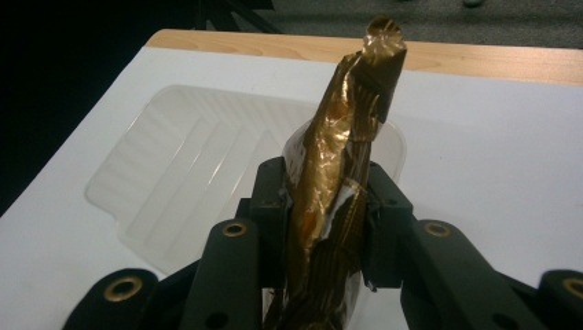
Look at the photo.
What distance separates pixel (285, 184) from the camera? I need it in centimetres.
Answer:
It's about 8.7 centimetres away.
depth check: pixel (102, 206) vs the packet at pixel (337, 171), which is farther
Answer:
It's pixel (102, 206).
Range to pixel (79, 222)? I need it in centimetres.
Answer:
About 36.5 centimetres.
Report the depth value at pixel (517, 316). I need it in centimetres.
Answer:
The camera is 4.8 centimetres from pixel (517, 316).
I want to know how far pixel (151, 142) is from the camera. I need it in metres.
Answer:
That's 0.286 metres.
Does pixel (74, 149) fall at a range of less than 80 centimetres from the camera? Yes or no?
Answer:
yes
